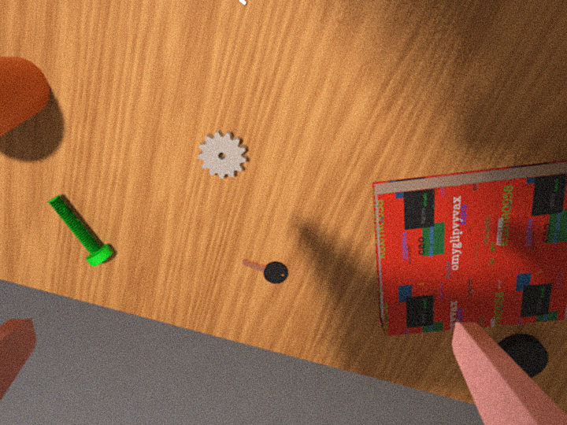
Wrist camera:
**What depth does the camera see the bolt seen at 81,233 at? Reply in plain English.**
The range from the camera to the bolt seen at 81,233 is 399mm.

**Would you say the book seen at 472,248 lies more than 260mm from where the camera is?**
Yes

**depth of the cap seen at 526,352
Reply in plain English.**
Looking through the camera, the cap seen at 526,352 is about 448mm away.

**Am I right that point 489,50 is closer to the camera than the key seen at 270,271, or not?**
Yes

**Say the depth of the gear seen at 225,147. Reply in plain English.**
The image puts the gear seen at 225,147 at a depth of 368mm.

**Camera-wise, point 525,334 or point 100,424, which is closer? Reply in plain English.**
In this photo, of point 525,334 and point 100,424, the one closer to the camera is point 525,334.

